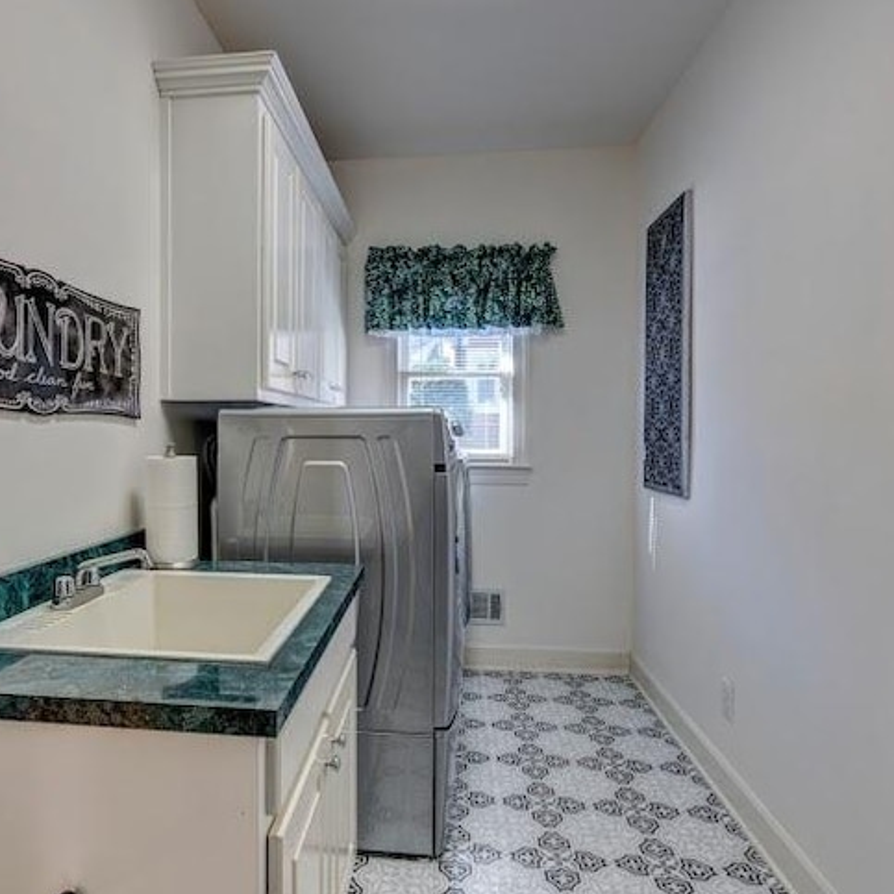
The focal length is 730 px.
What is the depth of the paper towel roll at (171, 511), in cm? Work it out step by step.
Opposite edges: (171, 453), (171, 569)
Actual size: about 31.2 cm
Size in pixels = 569 - 453 = 116 px
Depth = focal length * actual size / size in pixels = 730 * 31.2 / 116 = 196.3 cm
